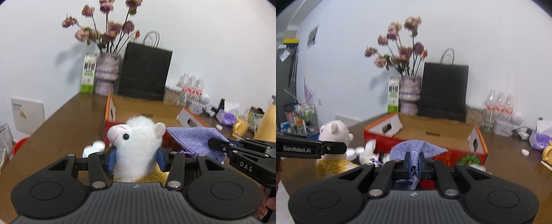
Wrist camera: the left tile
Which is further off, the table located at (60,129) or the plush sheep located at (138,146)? The table
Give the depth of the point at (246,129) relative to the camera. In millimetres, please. 539 mm
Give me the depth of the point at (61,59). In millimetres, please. 696 mm
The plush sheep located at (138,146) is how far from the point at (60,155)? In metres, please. 0.21 m
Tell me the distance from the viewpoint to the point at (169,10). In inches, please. 24 in
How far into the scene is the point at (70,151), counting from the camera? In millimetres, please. 266 mm
